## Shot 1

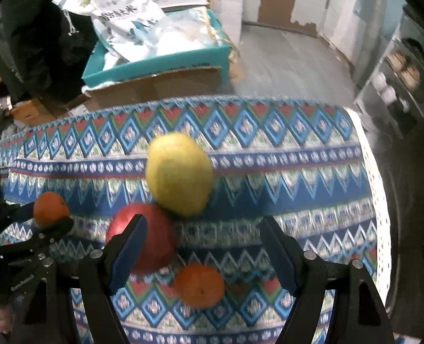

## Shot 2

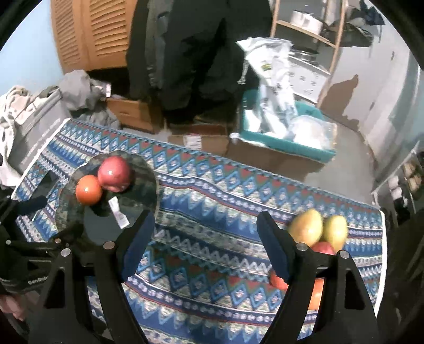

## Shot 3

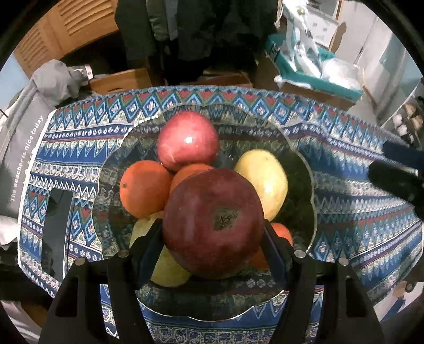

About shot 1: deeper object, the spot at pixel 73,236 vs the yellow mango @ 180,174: The spot at pixel 73,236
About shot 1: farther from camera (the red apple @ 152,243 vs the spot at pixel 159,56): The spot at pixel 159,56
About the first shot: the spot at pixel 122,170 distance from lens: 8 inches
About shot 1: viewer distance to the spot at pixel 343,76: 34 inches
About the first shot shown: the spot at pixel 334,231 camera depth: 7 inches
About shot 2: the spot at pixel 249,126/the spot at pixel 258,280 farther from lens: The spot at pixel 249,126
